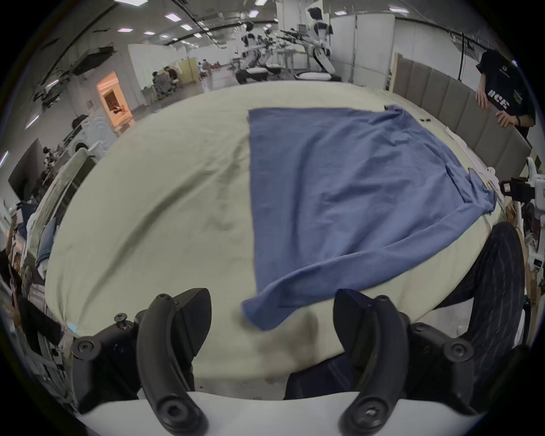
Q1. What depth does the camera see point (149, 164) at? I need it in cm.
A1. 26.8cm

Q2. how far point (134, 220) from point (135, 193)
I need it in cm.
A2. 7.3cm

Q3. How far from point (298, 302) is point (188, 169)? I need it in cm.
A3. 24.5cm

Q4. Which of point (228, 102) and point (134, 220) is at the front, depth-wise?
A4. point (134, 220)

